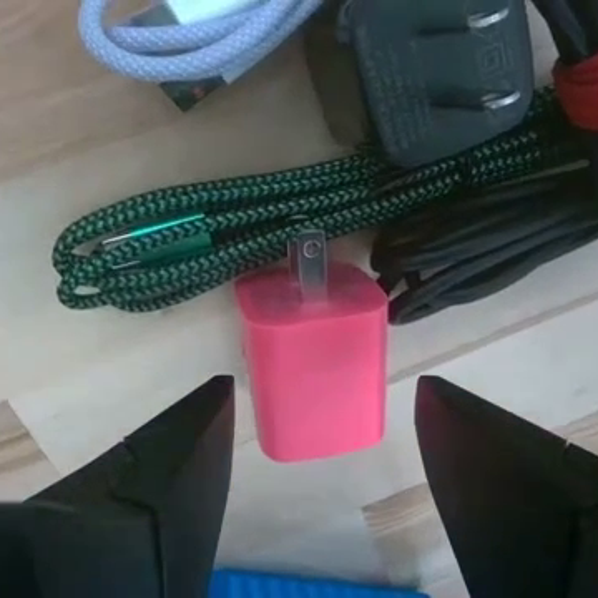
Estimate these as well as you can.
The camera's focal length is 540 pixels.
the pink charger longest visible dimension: 2.1 in
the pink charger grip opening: 1.2 in
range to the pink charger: 4.7 in
